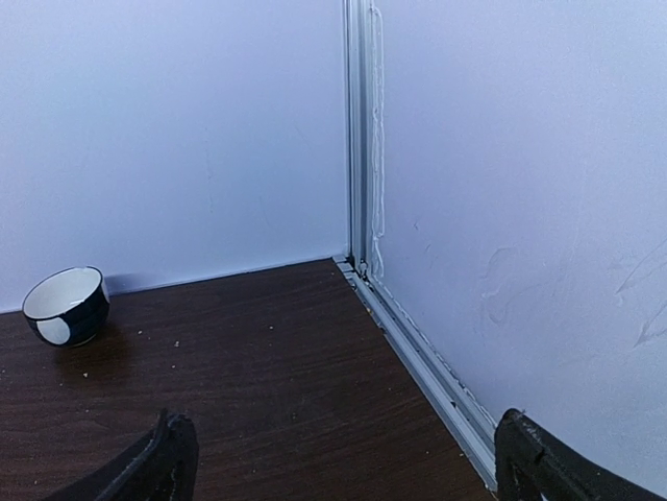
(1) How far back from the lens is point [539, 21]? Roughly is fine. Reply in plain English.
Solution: Close to 18 centimeters.
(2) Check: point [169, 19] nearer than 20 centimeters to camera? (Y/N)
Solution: N
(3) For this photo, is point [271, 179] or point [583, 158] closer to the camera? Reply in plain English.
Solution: I'd say point [583, 158].
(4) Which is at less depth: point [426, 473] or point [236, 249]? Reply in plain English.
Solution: The nearer one is point [426, 473].
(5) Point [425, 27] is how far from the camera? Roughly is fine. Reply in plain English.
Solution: 30 centimeters from the camera.
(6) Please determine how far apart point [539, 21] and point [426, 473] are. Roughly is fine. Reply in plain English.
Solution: It's about 33 centimeters.
